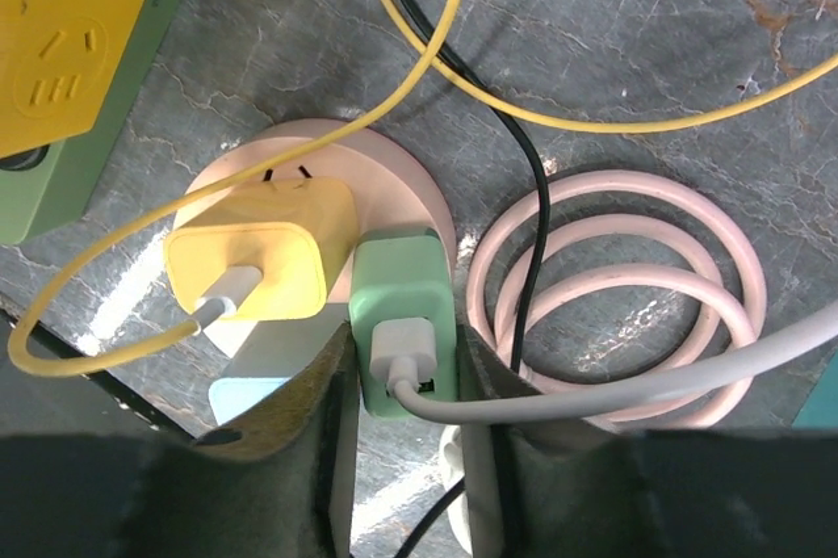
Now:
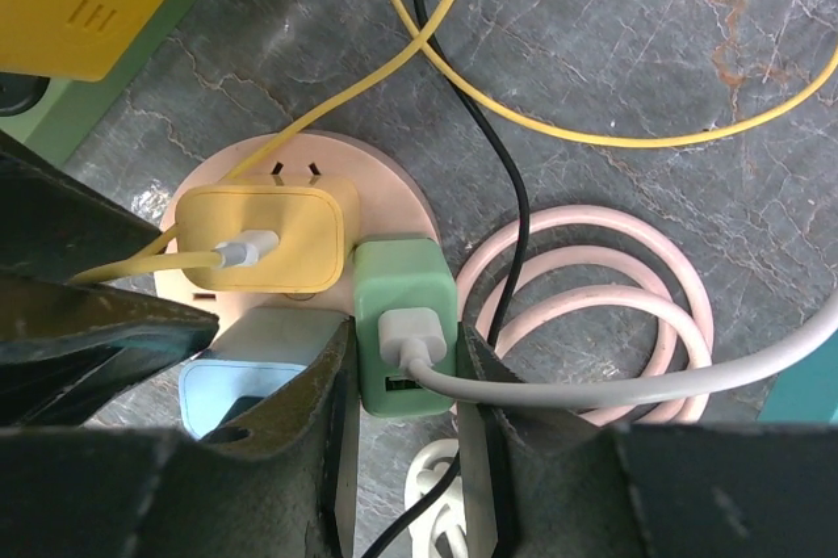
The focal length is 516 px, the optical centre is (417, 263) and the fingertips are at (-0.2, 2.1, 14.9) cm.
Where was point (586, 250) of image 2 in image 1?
[613, 220]
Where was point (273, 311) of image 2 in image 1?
[278, 323]
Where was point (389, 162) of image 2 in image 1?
[382, 150]
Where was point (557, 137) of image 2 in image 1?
[559, 128]
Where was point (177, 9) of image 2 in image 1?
[152, 37]
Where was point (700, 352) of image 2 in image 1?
[742, 331]
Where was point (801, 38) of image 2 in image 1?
out of view
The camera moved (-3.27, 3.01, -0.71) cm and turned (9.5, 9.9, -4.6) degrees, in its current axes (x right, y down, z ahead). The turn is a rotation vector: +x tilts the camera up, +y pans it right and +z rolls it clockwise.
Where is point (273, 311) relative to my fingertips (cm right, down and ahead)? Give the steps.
Match in image 1: (278, 323)
Lens distortion: small
With the camera's turn undone = (278, 323) rotated by (-9.5, -9.9, 4.6) degrees = (161, 403)
Shift in x = 161 - 273 = -112 px
Pixels from centre = 161 - 417 = -256 px
Depth = (focal length * move right - pixels from centre * move ahead) / shift = (516 * (-3.27) - (-256) * (-0.71)) / (-112) = (-1687.32 - 181.76) / (-112) = -1869.08 / (-112) = 16.7 cm
Right of the camera = (x - centre x) * depth / focal length = (273 - 417) * 16.7 / 516 = -4.7 cm
Down from the camera = (y - centre y) * depth / focal length = (311 - 263) * 16.7 / 516 = 1.6 cm
Offset = (right, down, depth) - fingertips = (-4.7, 1.6, 16.7) - (-0.2, 2.1, 14.9) = (-4.5, -0.5, 1.8) cm
Between the fingers? no
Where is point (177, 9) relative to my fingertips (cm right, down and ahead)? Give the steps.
Match in image 1: (152, 37)
Lens distortion: small
With the camera's turn undone = (152, 37) rotated by (-9.5, -9.9, 4.6) degrees = (67, 91)
Shift in x = 67 - 177 = -110 px
Pixels from centre = 67 - 417 = -350 px
Depth = (focal length * move right - pixels from centre * move ahead) / shift = (516 * (-3.27) - (-350) * (-0.71)) / (-110) = (-1687.32 - 248.5) / (-110) = -1935.82 / (-110) = 17.6 cm
Right of the camera: about -8.3 cm
Down from the camera: about -8.8 cm
Offset = (right, down, depth) - fingertips = (-8.3, -8.8, 17.6) - (-0.2, 2.1, 14.9) = (-8.1, -10.9, 2.7) cm
Between the fingers? no
